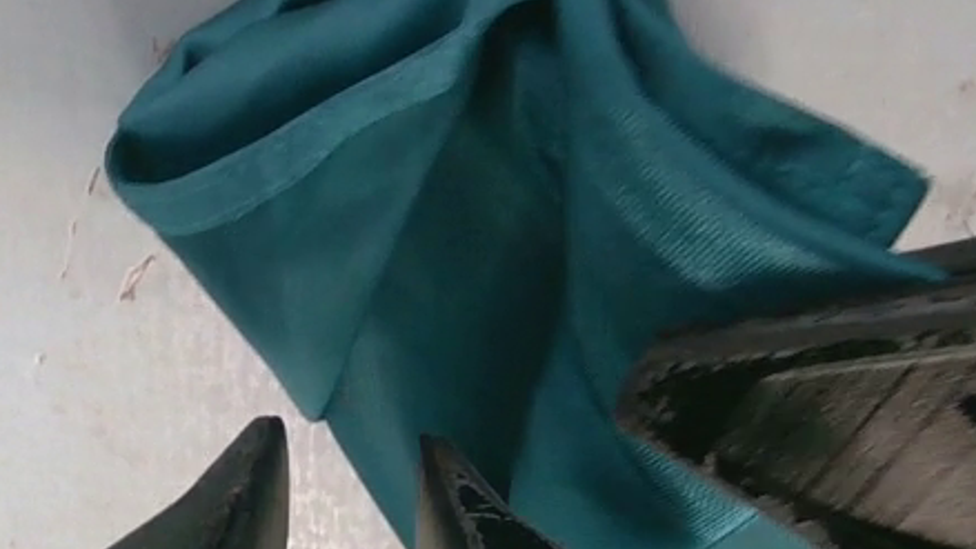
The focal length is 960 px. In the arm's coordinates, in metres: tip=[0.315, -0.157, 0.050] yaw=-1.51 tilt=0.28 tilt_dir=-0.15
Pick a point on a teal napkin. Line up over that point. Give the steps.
Teal napkin: pixel (450, 170)
Where the gripper would land: (341, 422)
Offset right in the picture ≈ 0.016 m
Offset up in the picture ≈ 0.043 m
Picture right, in the arm's axes = (cos(yaw), sin(yaw)) = (cos(-1.51), sin(-1.51)) = (0.061, -0.998)
Picture up, in the arm's axes = (-sin(yaw), cos(yaw)) = (0.998, 0.061)
Move = offset right × picture right + offset up × picture up = 0.016 × (0.061, -0.998) + 0.043 × (0.998, 0.061) = (0.044, -0.013) m
Goal = tip + move = (0.315, -0.157) + (0.044, -0.013) = (0.359, -0.170) m
Distance to move = √(0.044² + (-0.013)²) = 0.046 m
Lined up to begin with (within 0.02 m)? 0.046 ≥ 0.02, so no
